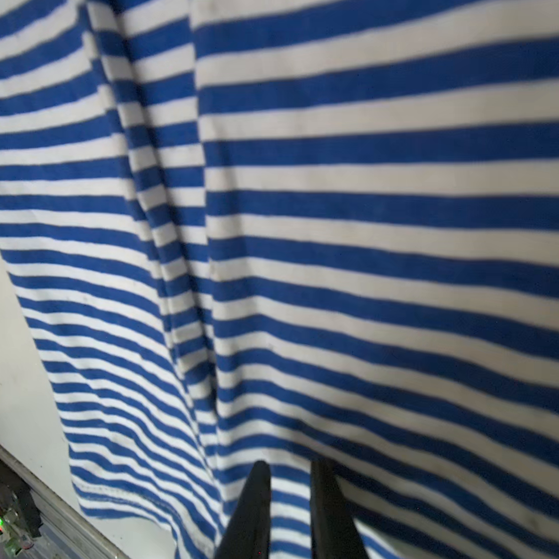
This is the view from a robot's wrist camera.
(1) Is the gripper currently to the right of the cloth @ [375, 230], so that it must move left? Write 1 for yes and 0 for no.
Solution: 0
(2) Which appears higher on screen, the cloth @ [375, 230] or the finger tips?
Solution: the cloth @ [375, 230]
